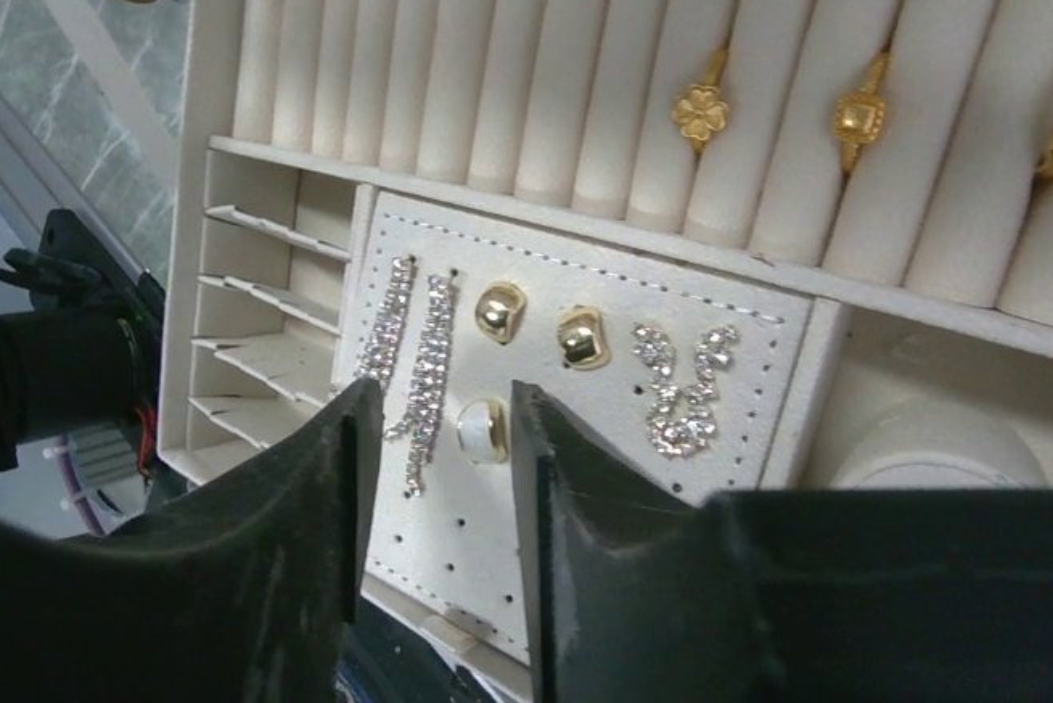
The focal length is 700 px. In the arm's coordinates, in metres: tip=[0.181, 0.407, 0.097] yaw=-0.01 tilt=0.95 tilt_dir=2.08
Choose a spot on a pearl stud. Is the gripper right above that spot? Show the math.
Pearl stud: pixel (478, 428)
Where the gripper would land: (477, 392)
Error right in the image ≈ 0.000 m
Error up in the image ≈ -0.008 m
Image right, in the arm's axes = (cos(yaw), sin(yaw)) = (cos(-0.01), sin(-0.01)) = (1.000, -0.010)
Image up, in the arm's axes = (-sin(yaw), cos(yaw)) = (0.010, 1.000)
Move = error right × image right + error up × image up = 0.000 × (1.000, -0.010) + (-0.008) × (0.010, 1.000) = (0.000, -0.008) m
Goal = tip + move = (0.181, 0.407) + (0.000, -0.008) = (0.181, 0.399) m
Distance to move = √(0.000² + (-0.008)²) = 0.008 m
Lined up (within 0.02 m)? 0.008 < 0.02, so yes
